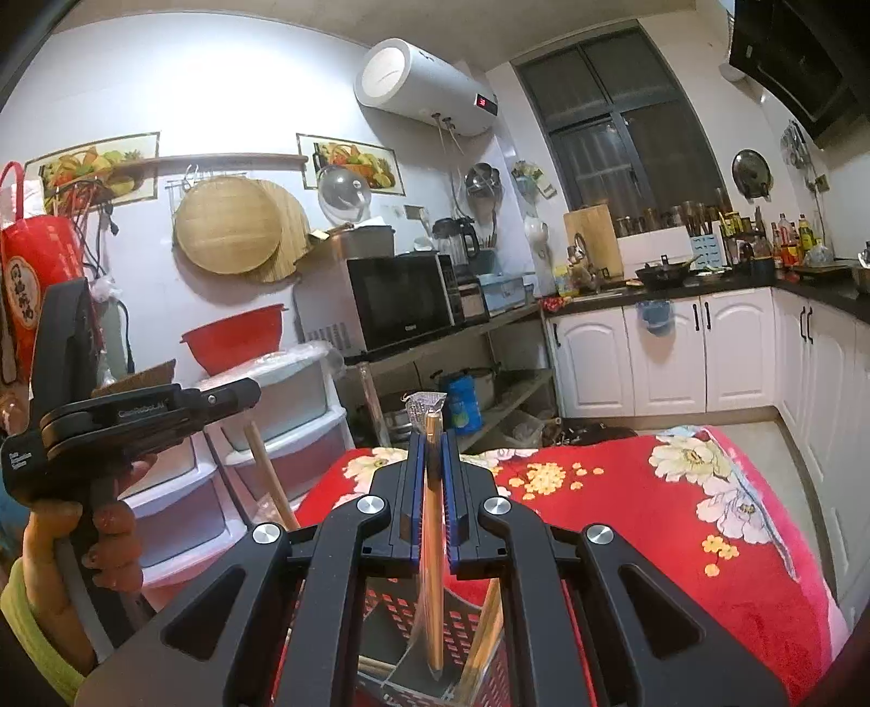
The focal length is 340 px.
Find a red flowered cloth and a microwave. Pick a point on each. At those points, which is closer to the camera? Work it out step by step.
Red flowered cloth: at (684, 497), depth ≈ 31.7 cm
Microwave: at (370, 308), depth ≈ 88.6 cm
Comparison: 31.7 < 88.6
Closer: red flowered cloth
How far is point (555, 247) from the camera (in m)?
2.029
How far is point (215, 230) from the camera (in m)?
0.836
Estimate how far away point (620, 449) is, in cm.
47.6
